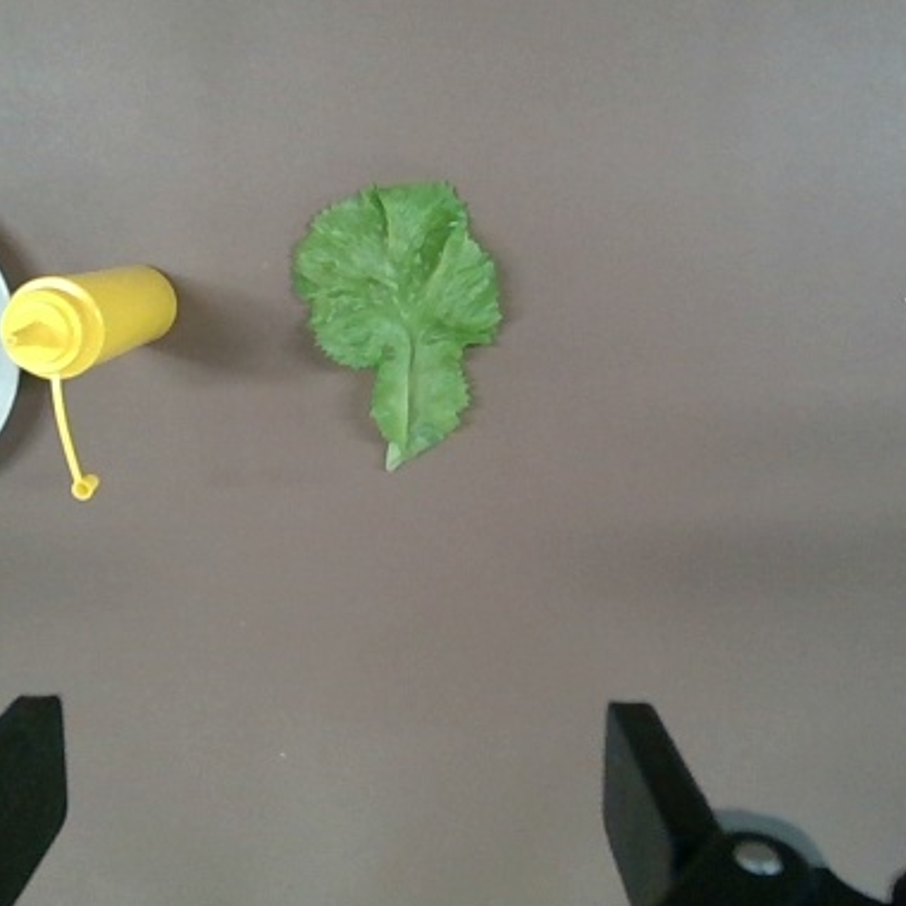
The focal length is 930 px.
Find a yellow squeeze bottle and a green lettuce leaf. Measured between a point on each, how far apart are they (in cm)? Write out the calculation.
Yellow squeeze bottle: at (67, 325), depth ~ 41.5 cm
Green lettuce leaf: at (394, 282), depth ~ 53.9 cm
Offset across the image ~ 15.0 cm
Depth offset = 53.9 - 41.5 = 12.4 cm
Straight-line distance = sqrt(offset across the image**2 + depth offset**2) = sqrt(15.0**2 + 12.4**2) = 19.5 cm
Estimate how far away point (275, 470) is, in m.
0.578
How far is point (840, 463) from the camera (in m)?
0.564
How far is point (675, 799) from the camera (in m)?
0.118
